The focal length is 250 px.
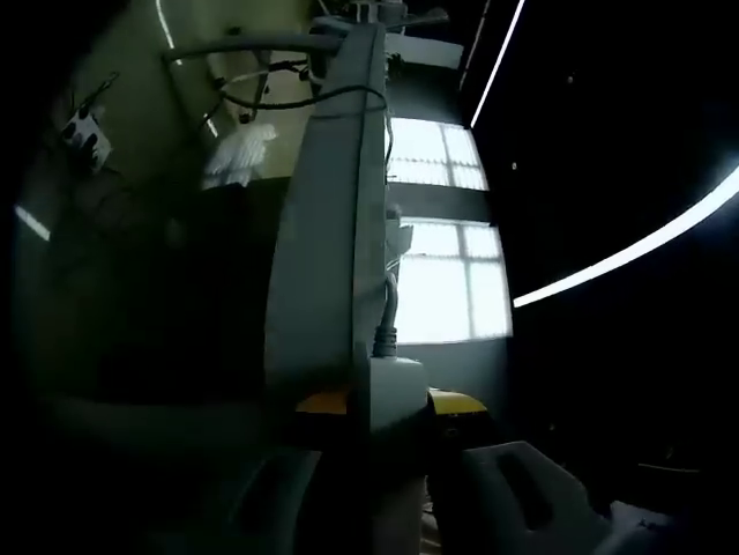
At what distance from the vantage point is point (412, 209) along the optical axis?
10.085 feet

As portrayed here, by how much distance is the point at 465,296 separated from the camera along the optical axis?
9.052 ft

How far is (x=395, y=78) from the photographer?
166.24 inches

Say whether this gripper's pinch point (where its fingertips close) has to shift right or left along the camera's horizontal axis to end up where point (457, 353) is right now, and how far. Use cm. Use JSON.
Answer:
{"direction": "right", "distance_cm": 80.3}

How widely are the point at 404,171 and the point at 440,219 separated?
974 mm

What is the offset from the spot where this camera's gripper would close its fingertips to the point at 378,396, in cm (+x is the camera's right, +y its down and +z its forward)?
(0.0, -0.6, -4.2)

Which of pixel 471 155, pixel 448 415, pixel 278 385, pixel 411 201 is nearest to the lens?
pixel 448 415

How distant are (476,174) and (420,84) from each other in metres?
2.886

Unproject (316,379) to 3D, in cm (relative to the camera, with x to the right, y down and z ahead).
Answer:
(-3.3, 4.9, 10.5)

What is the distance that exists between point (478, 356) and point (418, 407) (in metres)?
2.825

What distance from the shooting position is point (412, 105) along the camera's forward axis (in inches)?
156.36

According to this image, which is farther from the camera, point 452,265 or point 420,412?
point 452,265

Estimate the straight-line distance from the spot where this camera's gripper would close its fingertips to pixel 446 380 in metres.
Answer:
2.630

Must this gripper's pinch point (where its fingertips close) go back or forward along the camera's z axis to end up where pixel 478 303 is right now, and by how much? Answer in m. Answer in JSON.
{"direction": "forward", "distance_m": 2.613}

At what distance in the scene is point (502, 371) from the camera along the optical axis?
2530 mm

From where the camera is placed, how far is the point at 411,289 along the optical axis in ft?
8.916

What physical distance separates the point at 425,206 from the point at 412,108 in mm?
2541

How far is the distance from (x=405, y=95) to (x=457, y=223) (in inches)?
130.02

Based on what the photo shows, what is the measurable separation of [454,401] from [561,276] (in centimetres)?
281.1

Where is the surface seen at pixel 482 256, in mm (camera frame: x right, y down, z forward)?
(1245, -269, 2977)

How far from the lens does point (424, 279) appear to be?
9.111 feet

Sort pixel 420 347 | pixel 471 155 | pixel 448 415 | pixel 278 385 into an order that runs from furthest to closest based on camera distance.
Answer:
1. pixel 471 155
2. pixel 420 347
3. pixel 278 385
4. pixel 448 415

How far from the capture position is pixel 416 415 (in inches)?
3.18

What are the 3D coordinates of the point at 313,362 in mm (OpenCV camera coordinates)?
(-35, 41, 107)

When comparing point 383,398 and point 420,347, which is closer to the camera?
point 383,398

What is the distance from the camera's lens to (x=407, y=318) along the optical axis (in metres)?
2.604

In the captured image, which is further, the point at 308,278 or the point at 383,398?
the point at 308,278
